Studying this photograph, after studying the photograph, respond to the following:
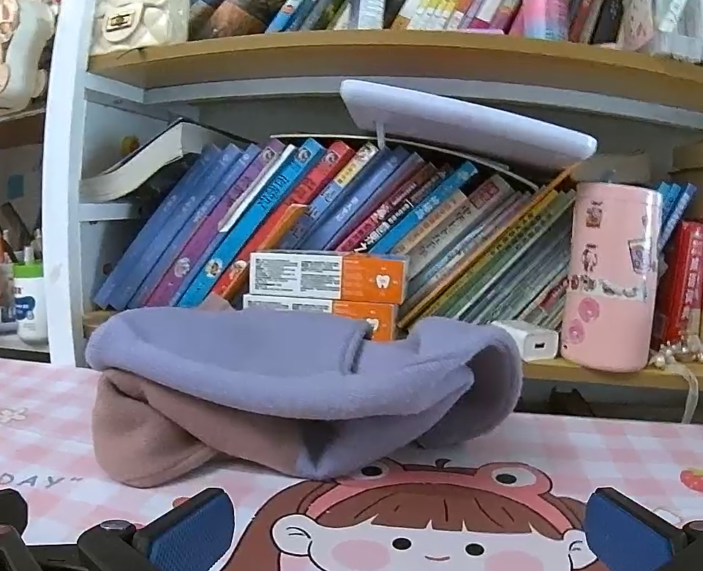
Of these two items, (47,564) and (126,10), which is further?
(126,10)

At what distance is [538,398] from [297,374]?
28.9 cm

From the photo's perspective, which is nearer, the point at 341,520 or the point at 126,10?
the point at 341,520

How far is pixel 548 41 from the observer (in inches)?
16.63

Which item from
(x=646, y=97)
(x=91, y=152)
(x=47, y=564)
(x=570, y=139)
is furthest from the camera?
(x=91, y=152)

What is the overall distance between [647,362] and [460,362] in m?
0.290

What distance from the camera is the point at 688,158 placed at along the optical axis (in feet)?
1.759

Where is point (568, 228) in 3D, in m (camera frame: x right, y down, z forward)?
(0.208, -0.060, 0.503)

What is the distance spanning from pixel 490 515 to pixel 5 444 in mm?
342

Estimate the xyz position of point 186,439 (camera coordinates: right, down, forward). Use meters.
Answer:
(-0.102, 0.090, 0.313)

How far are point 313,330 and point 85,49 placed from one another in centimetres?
41.9

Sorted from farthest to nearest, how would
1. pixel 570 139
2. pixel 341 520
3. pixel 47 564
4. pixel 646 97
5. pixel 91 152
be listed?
pixel 91 152, pixel 646 97, pixel 570 139, pixel 341 520, pixel 47 564

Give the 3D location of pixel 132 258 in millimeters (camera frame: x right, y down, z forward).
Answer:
(-252, -37, 597)

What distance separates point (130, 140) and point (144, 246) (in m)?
0.172

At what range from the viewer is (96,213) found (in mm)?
558

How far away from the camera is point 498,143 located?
0.447m

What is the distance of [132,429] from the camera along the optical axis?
0.980 ft

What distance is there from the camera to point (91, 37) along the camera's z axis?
504 mm

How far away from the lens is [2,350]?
62.9cm

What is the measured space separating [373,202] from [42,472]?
0.379 m

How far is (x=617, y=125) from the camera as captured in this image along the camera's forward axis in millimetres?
559

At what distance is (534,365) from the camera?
17.88 inches

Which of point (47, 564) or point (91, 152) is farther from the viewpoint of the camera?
point (91, 152)
